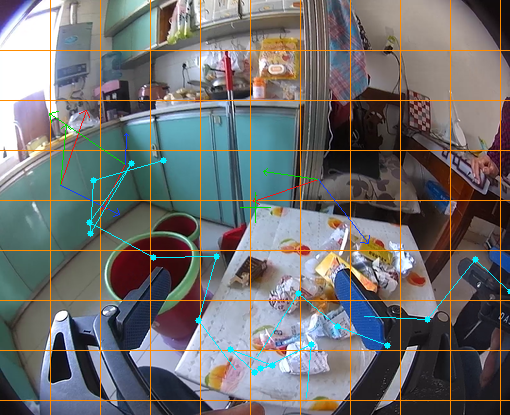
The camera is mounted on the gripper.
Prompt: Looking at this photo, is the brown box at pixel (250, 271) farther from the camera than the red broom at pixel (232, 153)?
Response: No

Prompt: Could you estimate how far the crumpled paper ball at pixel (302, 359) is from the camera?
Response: Roughly 214 mm

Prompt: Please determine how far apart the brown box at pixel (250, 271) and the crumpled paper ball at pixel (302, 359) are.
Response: Roughly 228 mm

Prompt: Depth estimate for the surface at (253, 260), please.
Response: Roughly 442 mm

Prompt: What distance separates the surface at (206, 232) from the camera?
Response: Roughly 1225 mm

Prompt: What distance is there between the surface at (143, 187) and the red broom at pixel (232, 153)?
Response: Roughly 1019 mm

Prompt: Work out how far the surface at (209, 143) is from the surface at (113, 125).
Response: Roughly 850 mm

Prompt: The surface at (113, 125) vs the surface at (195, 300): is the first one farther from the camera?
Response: Yes

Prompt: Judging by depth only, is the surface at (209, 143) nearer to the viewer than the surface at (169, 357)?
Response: No

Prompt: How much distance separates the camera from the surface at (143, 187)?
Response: Roughly 1417 mm

